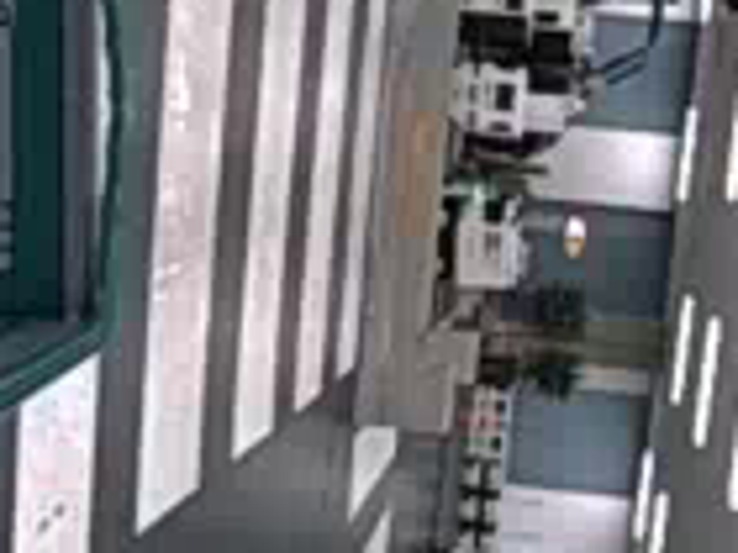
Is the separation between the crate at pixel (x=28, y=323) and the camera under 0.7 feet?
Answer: no
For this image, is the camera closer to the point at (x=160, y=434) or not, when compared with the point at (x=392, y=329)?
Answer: yes
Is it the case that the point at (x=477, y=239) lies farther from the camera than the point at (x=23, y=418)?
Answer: yes
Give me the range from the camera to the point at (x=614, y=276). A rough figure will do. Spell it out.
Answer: forty-three feet
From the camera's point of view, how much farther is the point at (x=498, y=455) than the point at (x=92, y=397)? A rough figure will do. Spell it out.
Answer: thirty-five feet
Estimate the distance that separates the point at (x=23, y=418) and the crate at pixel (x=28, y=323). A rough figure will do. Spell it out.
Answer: seven feet
